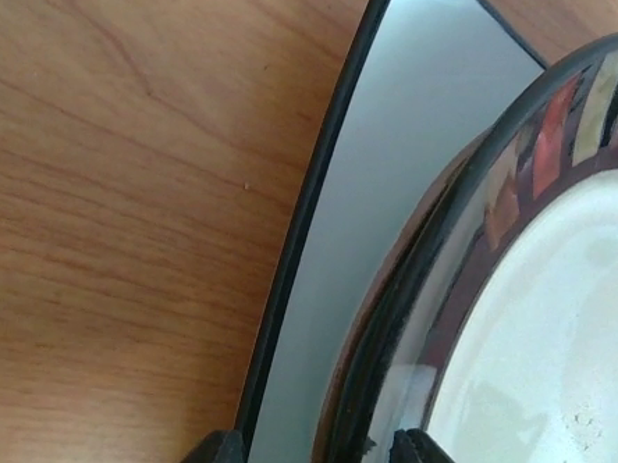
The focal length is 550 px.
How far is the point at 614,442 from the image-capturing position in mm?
178

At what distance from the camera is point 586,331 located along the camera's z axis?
6.42 inches

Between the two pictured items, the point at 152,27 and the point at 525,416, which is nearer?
the point at 152,27

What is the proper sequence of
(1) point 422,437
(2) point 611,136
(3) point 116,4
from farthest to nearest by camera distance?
(2) point 611,136
(3) point 116,4
(1) point 422,437

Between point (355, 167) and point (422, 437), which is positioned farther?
point (355, 167)

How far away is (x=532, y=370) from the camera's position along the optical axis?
0.495 ft

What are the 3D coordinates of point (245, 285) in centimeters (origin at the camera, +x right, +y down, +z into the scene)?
(-1.5, 1.3, 12.5)

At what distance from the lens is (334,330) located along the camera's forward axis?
4.74 inches

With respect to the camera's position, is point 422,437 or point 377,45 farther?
point 377,45

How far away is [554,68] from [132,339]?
9.9 centimetres

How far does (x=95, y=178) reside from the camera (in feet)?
0.345

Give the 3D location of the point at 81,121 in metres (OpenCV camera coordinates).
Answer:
(-0.043, -0.021, 0.103)

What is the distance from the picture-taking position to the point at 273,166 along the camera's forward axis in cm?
12.8

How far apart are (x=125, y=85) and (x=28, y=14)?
0.065ft

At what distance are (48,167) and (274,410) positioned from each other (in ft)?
0.215

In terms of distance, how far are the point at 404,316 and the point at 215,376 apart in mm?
54

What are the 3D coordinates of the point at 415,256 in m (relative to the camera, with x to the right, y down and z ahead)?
(0.017, 0.004, 0.089)

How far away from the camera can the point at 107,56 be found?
0.105 meters

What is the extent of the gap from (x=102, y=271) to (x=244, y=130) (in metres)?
0.044

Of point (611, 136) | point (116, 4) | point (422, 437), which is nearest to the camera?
point (422, 437)

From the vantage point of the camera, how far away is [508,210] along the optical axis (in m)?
0.114

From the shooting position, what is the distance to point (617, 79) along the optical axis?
0.406 ft

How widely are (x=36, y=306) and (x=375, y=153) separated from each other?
0.245 ft
